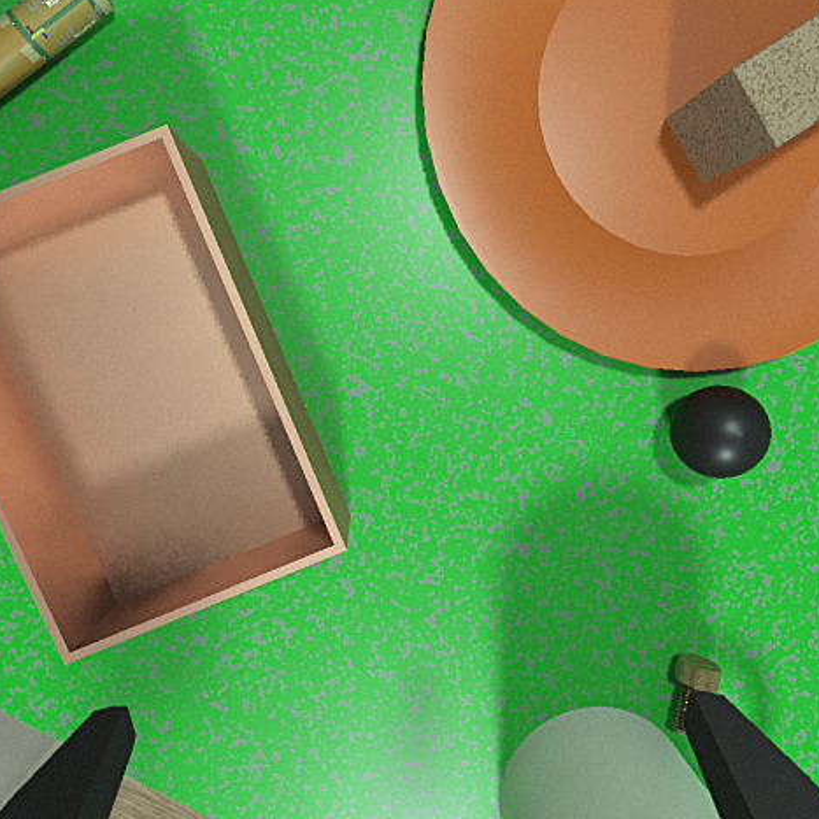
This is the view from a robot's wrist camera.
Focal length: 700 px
Identify whether the plate at (x=628, y=197) is left or right of the gripper in the image.
Right
Identify whether the ball at (x=719, y=432) is left or right of the gripper in the image.
Right
Identify whether point (x=181, y=206) is left or right of the gripper in the image.
Left
Identify whether point (x=684, y=488) is left or right of the gripper in the image.
Right
Identify whether the bolt at (x=695, y=677) is left or right of the gripper in the image.
Right
Identify whether the box at (x=798, y=79) is left or right of the gripper in the image.
Right
